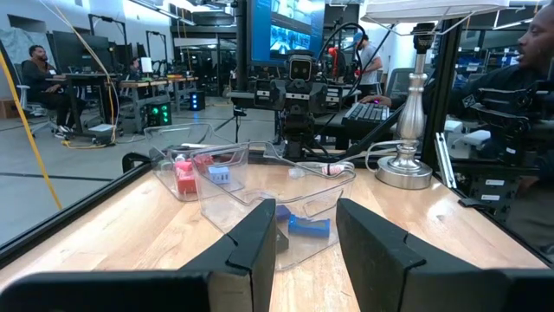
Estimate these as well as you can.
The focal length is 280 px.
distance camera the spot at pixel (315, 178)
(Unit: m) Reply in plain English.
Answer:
Close to 0.68 m.
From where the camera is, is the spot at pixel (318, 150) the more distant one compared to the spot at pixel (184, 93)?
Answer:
No
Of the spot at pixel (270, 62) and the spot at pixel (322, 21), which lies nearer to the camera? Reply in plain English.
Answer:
the spot at pixel (270, 62)
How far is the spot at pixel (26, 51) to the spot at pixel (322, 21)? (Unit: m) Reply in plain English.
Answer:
roughly 4.85 m
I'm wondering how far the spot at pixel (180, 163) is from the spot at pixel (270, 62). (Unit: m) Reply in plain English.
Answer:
Best guess: 0.74 m.
